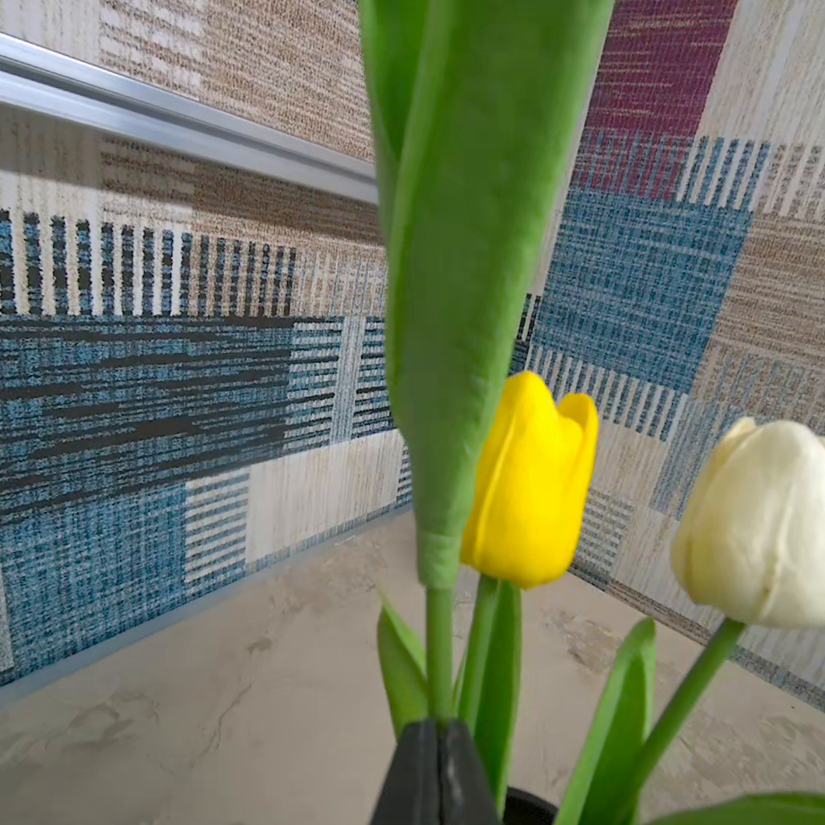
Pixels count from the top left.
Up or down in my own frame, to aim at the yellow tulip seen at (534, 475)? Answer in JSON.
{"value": "up"}
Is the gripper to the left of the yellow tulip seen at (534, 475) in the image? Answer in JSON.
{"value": true}
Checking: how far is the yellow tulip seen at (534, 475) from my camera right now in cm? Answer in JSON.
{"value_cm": 10.8}
